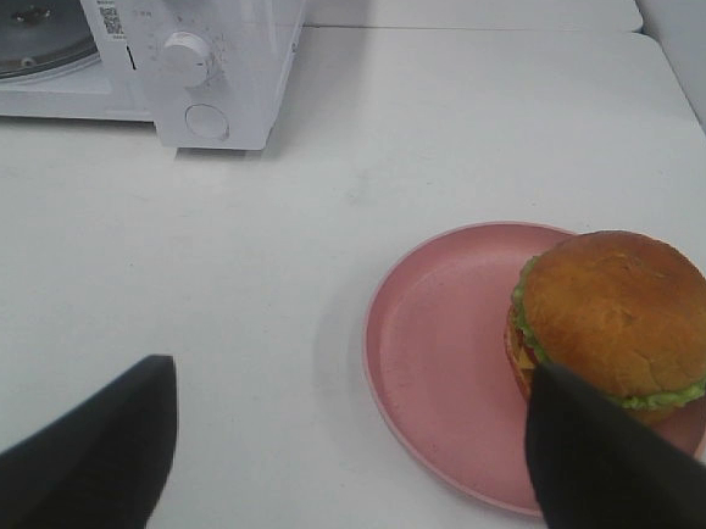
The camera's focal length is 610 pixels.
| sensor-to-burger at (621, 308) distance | 0.291 m |
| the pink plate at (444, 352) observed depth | 0.387 m |
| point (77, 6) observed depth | 0.583 m |
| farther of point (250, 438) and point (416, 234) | Point (416, 234) |
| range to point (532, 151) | 0.526 m |
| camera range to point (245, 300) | 0.431 m |
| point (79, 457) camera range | 0.080 m |
